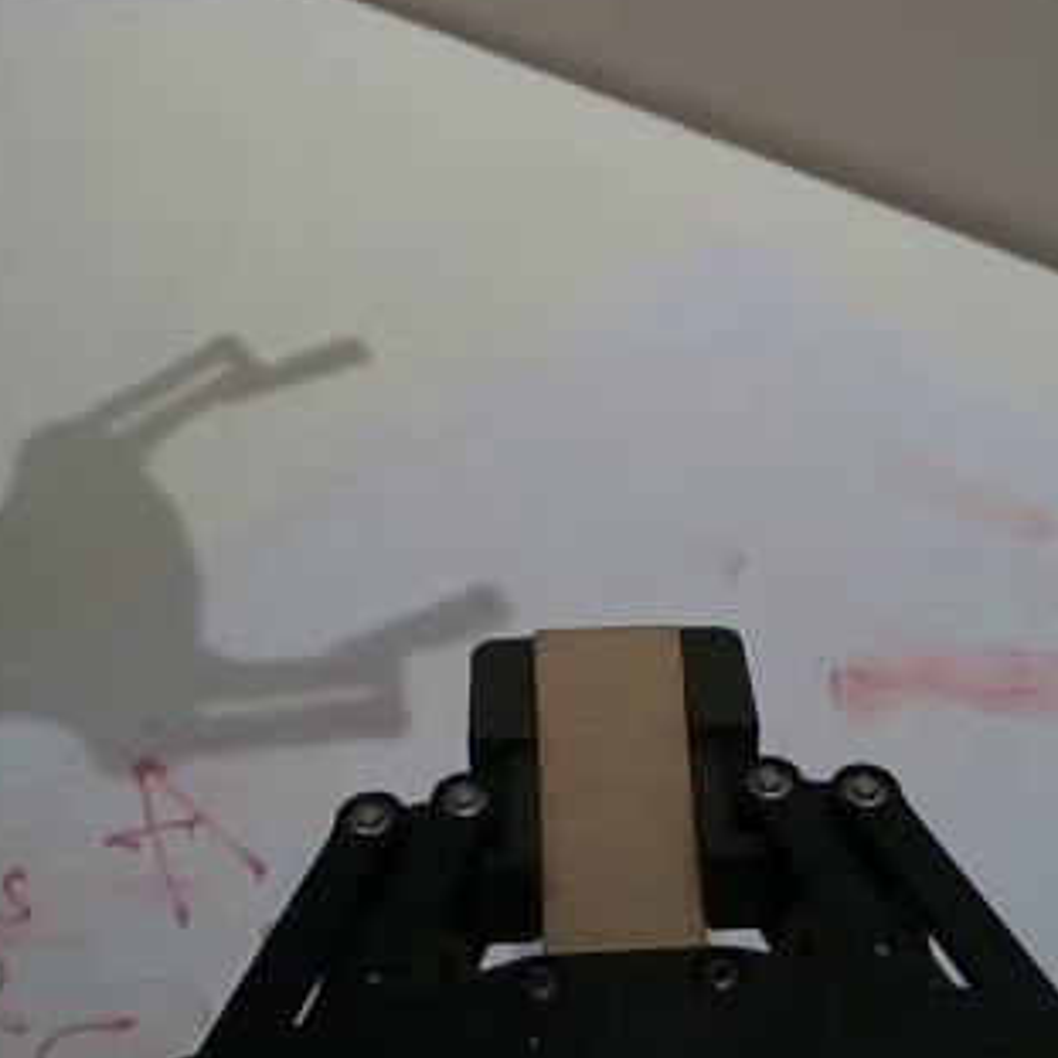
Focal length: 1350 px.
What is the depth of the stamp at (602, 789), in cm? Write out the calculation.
Real size ≈ 1.6 cm
Endpoints: (543, 792), (692, 785)
Size in the image = √((692 - 543)² + (792 - 785)²) = 149 px
Distance from the camera = focal length × real size / size in the image = 1350 × 1.6 / 149 = 14.5 cm
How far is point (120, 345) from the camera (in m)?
0.36
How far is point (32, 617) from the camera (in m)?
0.30
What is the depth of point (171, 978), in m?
0.24
